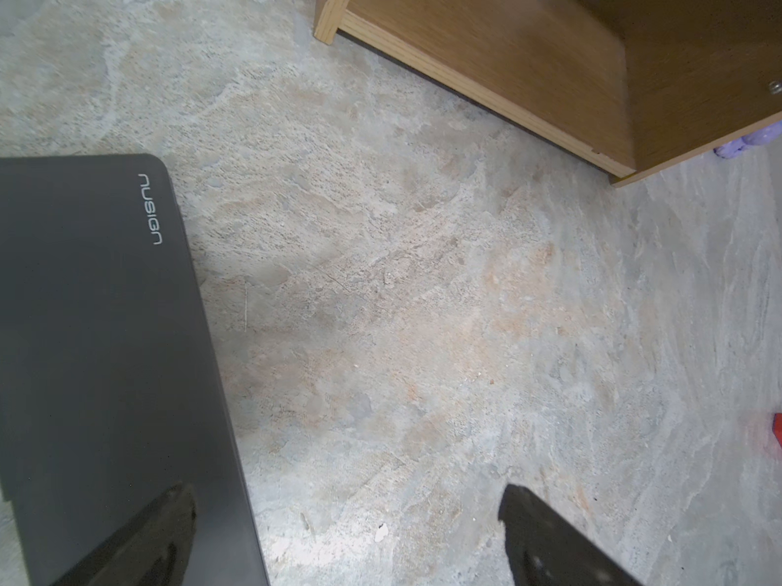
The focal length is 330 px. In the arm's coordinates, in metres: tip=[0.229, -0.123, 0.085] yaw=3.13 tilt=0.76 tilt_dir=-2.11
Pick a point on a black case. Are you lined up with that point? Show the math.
Black case: pixel (82, 286)
Spot straight below the gripper: (285, 443)
Gap right in the picture: about -0.081 m
Gap up in the picture: about 0.061 m
Picture right, in the arm's axes = (cos(yaw), sin(yaw)) = (cos(3.13), sin(3.13)) = (-1.000, 0.012)
Picture up, in the arm's axes = (-sin(yaw), cos(yaw)) = (-0.012, -1.000)
Move = gap right * picture right + gap up * picture up = -0.081 * (-1.000, 0.012) + 0.061 * (-0.012, -1.000) = (0.080, -0.062) m
Goal = tip + move = (0.229, -0.123) + (0.080, -0.062) = (0.309, -0.185) m
Distance to move = sqrt(0.080^2 + (-0.062)^2) = 0.101 m
Lined up (within 0.02 m)? 0.101 >= 0.02, so no
